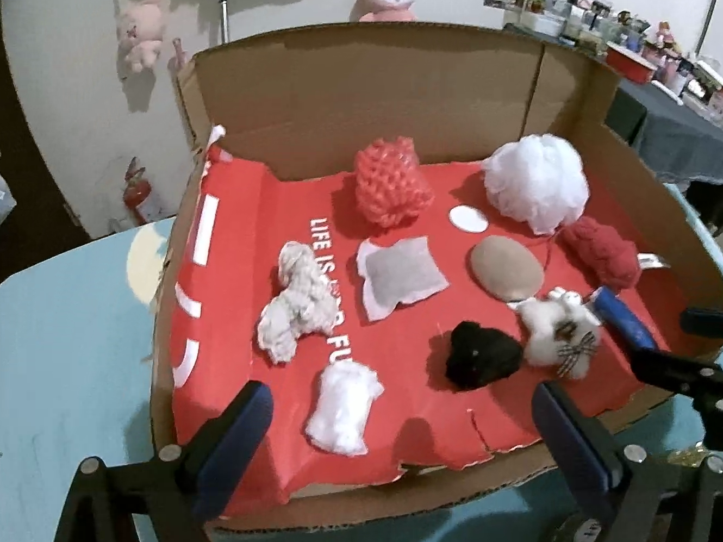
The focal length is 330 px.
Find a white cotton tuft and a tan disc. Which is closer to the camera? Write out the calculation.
White cotton tuft: pixel (344, 416), depth ≈ 15.1 cm
Tan disc: pixel (507, 269), depth ≈ 22.1 cm
Comparison: 15.1 < 22.1
Answer: white cotton tuft
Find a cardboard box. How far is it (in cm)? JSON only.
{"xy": [347, 76], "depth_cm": 21.2}
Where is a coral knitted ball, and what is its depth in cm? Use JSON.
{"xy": [393, 188], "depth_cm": 21.0}
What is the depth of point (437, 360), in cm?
19.1
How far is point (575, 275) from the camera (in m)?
0.239
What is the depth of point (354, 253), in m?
0.235
